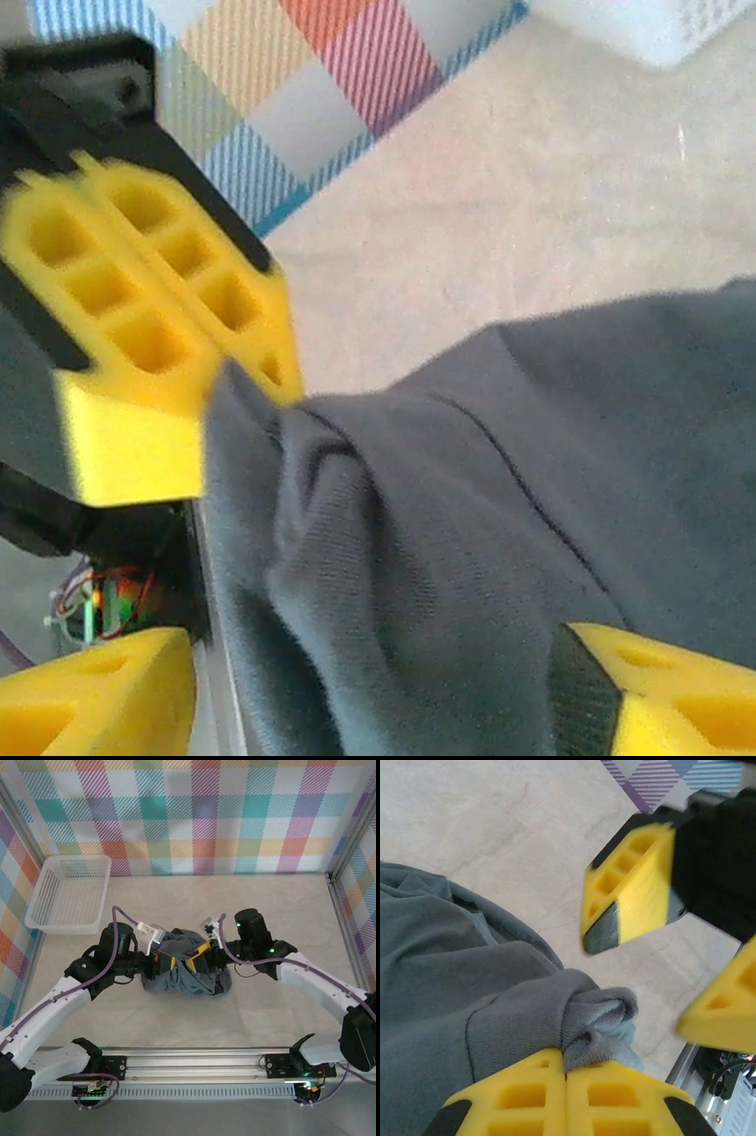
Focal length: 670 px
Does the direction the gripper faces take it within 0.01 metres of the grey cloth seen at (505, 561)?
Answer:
no
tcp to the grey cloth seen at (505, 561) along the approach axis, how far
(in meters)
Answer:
approximately 0.026 metres
